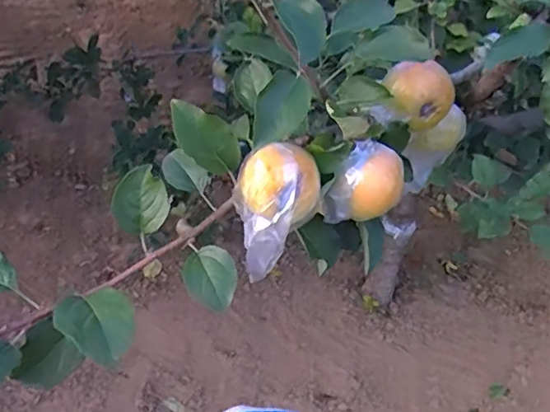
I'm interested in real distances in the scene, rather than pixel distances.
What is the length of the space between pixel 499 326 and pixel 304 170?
4.918 feet

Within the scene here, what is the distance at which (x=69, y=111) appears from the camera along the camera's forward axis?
2.065 metres

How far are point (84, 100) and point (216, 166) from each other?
1973 mm

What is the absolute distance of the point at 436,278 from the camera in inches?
69.13

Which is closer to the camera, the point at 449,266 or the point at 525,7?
the point at 525,7

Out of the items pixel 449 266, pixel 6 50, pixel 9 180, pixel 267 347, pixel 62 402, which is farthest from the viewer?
pixel 6 50

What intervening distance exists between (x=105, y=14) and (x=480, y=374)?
2.250 m

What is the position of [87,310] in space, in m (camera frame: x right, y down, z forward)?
(-0.119, 0.066, 0.338)

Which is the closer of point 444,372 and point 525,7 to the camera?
point 525,7

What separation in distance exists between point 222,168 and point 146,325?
1.363 m

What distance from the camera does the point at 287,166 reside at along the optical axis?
0.356 meters

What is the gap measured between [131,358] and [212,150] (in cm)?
136.4

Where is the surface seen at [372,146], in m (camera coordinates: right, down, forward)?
(0.072, -0.044, 0.393)

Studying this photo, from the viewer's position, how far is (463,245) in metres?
1.844

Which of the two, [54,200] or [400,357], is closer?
[400,357]

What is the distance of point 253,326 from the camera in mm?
1645

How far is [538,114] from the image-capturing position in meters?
1.076

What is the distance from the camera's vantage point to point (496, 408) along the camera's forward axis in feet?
4.774

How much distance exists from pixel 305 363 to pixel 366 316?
0.808ft

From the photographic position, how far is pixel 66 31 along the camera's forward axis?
247.9cm

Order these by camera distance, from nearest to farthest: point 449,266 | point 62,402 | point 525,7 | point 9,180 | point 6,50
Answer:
point 525,7 → point 62,402 → point 449,266 → point 9,180 → point 6,50

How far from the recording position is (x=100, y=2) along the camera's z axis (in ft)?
8.401

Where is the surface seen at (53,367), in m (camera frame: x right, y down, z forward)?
(-0.155, 0.113, 0.371)
